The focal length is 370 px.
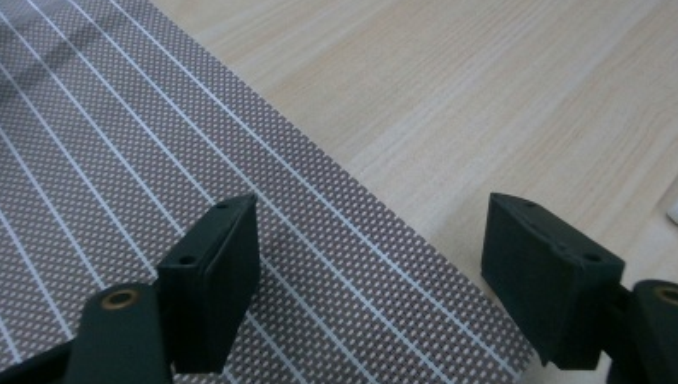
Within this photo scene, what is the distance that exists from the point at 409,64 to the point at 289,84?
47mm

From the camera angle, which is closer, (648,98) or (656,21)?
(648,98)

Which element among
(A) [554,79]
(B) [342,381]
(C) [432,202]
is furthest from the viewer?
(A) [554,79]

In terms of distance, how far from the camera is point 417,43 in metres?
0.151

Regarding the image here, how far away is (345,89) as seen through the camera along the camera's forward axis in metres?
0.140

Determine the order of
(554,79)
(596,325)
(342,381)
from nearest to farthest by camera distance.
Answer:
(596,325) → (342,381) → (554,79)

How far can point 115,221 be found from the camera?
116 millimetres

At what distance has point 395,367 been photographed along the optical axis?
9.3cm

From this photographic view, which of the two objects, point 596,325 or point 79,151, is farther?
point 79,151

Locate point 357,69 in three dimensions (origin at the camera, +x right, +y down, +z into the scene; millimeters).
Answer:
(7, -48, 145)

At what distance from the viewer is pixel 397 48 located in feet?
0.490

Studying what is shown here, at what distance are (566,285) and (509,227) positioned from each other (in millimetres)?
19

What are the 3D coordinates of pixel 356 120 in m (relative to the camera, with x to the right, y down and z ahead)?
(0.006, -0.026, 0.133)

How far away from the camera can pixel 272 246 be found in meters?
0.110

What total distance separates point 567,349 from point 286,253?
73mm

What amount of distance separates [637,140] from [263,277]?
5.25 inches

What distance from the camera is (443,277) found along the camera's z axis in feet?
0.341

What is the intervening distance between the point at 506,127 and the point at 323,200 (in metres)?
0.070

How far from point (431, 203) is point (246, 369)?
0.071 metres

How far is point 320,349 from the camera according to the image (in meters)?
0.096

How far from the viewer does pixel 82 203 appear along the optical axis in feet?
0.392

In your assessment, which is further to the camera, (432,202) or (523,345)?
(432,202)

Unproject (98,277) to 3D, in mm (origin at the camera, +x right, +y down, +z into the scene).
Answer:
(-70, 25, 108)
